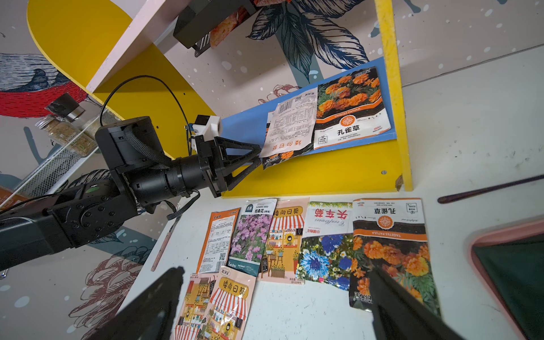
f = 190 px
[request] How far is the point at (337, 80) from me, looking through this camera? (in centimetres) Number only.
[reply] 39.3
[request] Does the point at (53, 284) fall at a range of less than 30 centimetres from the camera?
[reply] no
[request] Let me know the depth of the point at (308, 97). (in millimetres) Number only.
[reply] 410
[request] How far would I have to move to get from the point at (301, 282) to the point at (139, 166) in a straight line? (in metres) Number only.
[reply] 0.324
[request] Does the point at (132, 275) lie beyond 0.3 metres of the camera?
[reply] yes
